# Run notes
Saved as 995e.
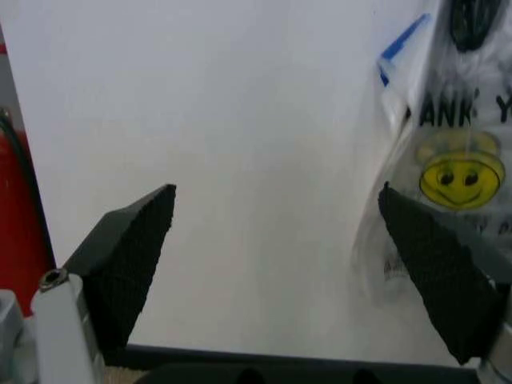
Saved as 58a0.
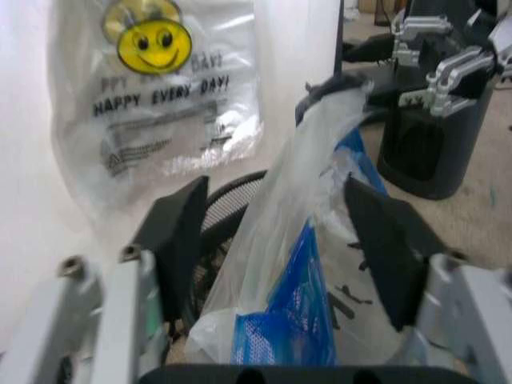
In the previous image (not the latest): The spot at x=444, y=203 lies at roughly 16.3 inches from the camera.
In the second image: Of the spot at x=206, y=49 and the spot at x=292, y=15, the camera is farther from the spot at x=292, y=15.
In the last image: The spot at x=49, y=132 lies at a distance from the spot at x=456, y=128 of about 33.7 inches.
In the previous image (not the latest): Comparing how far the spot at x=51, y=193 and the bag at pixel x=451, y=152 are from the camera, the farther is the spot at x=51, y=193.
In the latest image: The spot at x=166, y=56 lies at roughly 15.5 inches from the camera.
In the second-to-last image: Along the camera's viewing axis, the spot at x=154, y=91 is 18.0 inches out.
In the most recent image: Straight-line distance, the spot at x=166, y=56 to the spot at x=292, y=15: 12.3 inches.
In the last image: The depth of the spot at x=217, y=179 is 22.8 inches.
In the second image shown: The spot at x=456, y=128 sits 26.0 inches from the camera.
